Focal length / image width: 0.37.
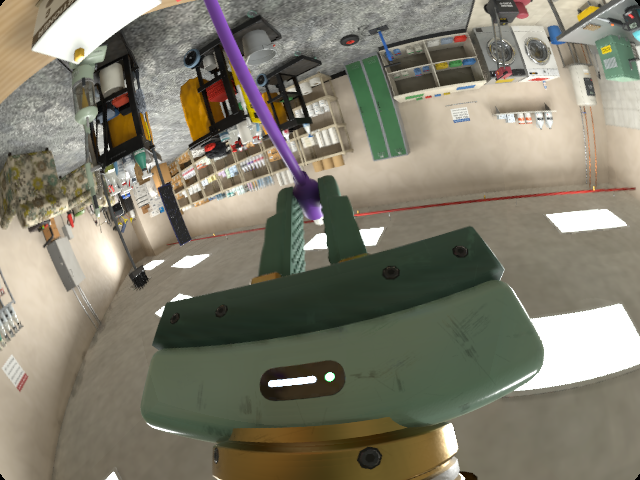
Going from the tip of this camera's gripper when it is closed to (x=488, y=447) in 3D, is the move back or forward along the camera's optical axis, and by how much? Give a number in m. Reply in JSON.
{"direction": "forward", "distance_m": 0.437}

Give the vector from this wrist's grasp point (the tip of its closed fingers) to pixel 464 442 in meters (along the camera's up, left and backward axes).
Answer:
(-0.966, -0.675, -0.523)

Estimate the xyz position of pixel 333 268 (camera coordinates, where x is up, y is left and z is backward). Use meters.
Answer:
(-0.008, -0.004, -0.067)

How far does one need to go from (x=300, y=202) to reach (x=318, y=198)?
0.011m

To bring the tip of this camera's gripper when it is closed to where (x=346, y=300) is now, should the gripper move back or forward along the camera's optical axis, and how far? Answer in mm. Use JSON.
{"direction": "back", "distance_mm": 92}

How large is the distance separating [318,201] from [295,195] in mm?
14

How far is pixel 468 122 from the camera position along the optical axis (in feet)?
10.175

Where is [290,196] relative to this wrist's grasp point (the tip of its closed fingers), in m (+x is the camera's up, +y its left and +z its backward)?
(-0.004, 0.010, 0.016)

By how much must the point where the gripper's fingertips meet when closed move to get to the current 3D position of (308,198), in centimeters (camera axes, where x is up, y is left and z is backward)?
(-0.5, 0.0, 1.5)

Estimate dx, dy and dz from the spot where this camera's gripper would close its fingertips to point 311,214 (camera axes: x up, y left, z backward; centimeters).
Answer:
(-1.3, -0.1, 0.0)

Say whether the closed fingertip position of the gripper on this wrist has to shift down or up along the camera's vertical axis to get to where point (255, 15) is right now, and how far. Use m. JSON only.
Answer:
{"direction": "up", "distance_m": 1.810}

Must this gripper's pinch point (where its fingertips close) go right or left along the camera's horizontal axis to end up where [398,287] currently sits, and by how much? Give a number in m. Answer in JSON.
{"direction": "right", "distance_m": 0.026}

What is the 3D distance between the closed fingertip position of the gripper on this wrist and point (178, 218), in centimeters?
168.9

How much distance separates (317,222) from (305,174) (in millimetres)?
47

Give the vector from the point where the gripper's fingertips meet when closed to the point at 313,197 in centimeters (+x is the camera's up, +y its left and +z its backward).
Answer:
(-0.4, -0.3, 1.4)

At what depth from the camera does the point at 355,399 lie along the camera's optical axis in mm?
39

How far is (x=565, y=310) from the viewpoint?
3.195 ft

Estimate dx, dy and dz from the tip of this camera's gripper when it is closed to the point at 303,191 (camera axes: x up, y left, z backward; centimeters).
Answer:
(-0.1, 0.3, 1.7)

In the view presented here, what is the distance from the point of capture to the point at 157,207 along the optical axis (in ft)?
23.291

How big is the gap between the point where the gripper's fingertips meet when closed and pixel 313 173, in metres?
4.901
